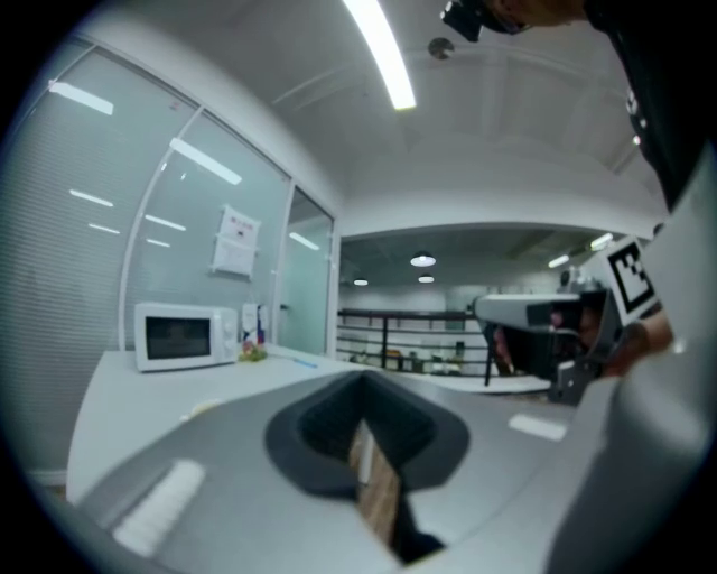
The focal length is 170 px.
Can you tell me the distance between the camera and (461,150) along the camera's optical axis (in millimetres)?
1905

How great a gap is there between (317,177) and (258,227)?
121.5 cm

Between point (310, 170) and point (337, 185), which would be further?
point (337, 185)

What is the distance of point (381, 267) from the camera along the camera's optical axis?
5.81m

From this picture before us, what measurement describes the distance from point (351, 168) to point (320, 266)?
6.199 feet

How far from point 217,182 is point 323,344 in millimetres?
2028

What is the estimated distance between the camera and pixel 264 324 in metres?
1.07

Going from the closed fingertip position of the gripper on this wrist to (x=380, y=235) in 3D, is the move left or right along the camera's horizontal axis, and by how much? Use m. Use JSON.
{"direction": "right", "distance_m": 0.276}

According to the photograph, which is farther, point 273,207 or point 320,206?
point 320,206

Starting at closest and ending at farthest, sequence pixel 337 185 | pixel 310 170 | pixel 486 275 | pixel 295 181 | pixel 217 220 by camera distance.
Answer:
pixel 217 220 → pixel 295 181 → pixel 310 170 → pixel 337 185 → pixel 486 275

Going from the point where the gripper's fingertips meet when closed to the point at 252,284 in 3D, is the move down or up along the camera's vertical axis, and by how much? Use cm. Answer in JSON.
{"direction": "up", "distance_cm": 8.5}

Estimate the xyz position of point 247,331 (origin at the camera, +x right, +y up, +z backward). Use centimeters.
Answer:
(-74.7, -28.3, -97.3)

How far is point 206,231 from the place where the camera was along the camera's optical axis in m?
0.84

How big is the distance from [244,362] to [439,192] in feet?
8.66

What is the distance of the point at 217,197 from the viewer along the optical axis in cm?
87.4

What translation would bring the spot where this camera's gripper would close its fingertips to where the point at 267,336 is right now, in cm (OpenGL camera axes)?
(-78.6, -35.2, -116.5)

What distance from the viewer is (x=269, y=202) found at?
129.4cm

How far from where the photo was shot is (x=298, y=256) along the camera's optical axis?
1.93 metres

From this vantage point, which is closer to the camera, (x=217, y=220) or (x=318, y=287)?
(x=217, y=220)

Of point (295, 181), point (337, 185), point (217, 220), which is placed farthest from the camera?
point (337, 185)

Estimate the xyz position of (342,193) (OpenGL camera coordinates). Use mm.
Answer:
(-298, 1533, -2511)

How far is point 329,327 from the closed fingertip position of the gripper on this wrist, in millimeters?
2174

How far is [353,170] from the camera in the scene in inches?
102.17

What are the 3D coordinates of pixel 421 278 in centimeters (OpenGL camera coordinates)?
(195.0, 30.9, -521.9)

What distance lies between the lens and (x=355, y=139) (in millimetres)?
2119

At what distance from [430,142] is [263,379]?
135.60 inches

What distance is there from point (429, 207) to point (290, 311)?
2.33m
